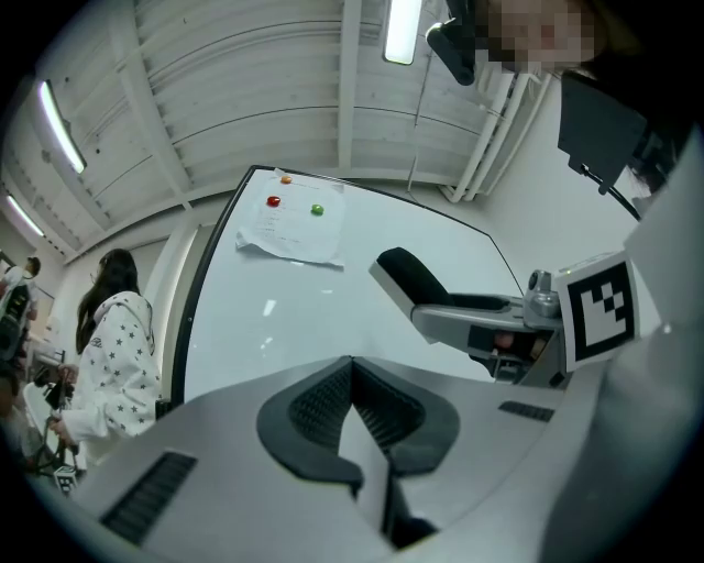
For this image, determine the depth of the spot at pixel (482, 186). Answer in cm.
approximately 142.1 cm
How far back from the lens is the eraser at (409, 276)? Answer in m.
approximately 0.164 m
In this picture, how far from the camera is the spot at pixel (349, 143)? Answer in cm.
approximately 114.4 cm
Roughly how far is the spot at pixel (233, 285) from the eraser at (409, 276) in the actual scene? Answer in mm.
approximately 251 mm
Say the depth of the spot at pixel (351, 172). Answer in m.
approximately 1.365 m
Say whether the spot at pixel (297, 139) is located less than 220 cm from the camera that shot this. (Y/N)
Y
